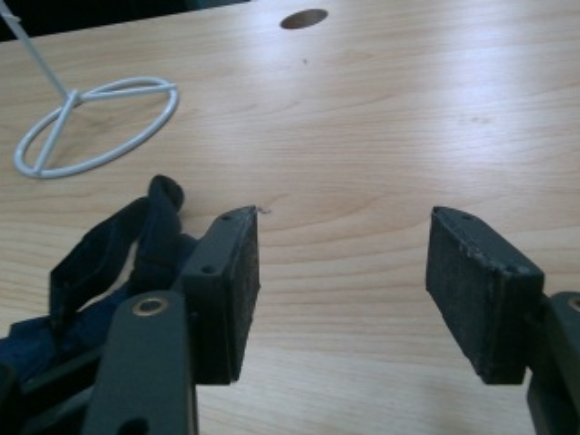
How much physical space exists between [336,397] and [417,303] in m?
0.047

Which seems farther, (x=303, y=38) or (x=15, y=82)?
(x=15, y=82)

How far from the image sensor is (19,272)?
22.7cm

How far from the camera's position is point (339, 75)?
294 mm

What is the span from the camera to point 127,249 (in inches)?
7.70

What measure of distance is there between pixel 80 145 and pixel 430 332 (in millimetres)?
293

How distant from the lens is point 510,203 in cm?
17.3

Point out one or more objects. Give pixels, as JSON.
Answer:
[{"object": "bow tie", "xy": [124, 249]}]

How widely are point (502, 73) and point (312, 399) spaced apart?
0.228 metres

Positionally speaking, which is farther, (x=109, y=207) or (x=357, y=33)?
(x=357, y=33)

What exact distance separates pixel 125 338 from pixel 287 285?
115 millimetres

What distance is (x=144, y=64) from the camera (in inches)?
16.18

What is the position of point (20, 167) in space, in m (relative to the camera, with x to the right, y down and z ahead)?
(-0.202, -0.038, 0.308)

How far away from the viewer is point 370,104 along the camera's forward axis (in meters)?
0.256

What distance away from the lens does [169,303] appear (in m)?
0.070

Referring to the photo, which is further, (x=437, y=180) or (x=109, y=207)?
(x=109, y=207)

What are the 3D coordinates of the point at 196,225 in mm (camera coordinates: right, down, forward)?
(-50, 4, 216)

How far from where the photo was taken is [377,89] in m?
0.266
